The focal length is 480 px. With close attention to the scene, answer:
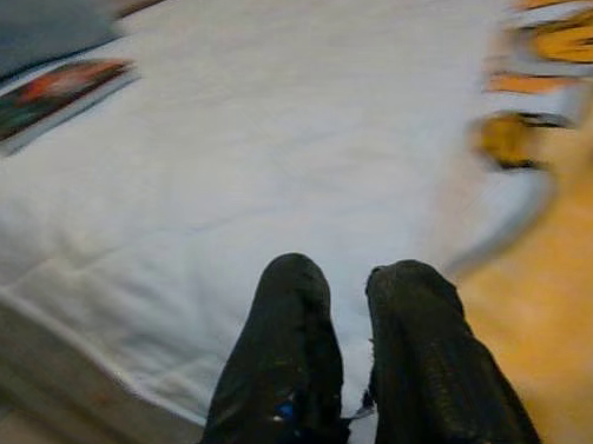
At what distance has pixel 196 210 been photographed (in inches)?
15.17

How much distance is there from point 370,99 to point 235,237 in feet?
0.694

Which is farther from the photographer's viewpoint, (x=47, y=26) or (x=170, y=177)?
(x=47, y=26)

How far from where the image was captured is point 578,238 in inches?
8.86

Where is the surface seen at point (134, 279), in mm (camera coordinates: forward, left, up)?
(374, 126, -45)

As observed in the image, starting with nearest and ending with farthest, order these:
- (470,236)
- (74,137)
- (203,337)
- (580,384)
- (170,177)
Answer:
(580,384)
(470,236)
(203,337)
(170,177)
(74,137)

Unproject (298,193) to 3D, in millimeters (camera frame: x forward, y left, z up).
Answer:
(370, -2, 21)

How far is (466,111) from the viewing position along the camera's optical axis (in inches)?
16.17

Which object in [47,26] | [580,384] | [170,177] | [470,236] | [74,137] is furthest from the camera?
[47,26]

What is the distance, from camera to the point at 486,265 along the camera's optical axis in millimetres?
234

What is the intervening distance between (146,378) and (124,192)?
0.536ft

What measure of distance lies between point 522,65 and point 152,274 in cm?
38.4

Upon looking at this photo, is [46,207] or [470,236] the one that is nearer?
[470,236]

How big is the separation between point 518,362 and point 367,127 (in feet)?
0.893

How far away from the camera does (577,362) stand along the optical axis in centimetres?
18.2

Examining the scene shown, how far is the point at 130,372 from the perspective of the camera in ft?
1.251

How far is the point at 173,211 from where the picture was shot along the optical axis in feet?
1.287

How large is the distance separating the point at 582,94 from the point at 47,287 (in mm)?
455

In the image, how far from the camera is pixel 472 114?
39.6cm

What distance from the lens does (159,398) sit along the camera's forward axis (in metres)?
0.362

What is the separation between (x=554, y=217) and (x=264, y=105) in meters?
0.332

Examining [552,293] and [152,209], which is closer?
[552,293]

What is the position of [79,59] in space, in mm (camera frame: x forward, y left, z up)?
(818, 365, 273)
